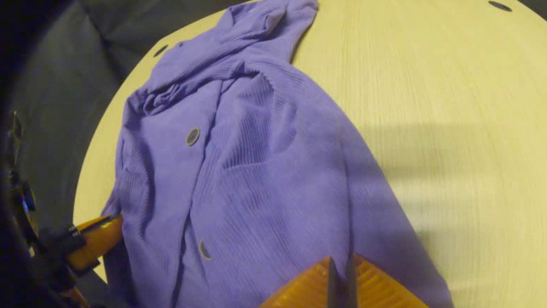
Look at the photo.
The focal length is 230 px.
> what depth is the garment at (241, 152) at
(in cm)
about 18 centimeters
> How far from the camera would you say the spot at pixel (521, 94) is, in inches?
about 4 inches
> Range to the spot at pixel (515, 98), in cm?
about 11 centimeters
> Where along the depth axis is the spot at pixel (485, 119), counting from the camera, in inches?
about 5 inches
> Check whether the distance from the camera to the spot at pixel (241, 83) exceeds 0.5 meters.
no
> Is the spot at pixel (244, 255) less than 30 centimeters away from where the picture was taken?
yes
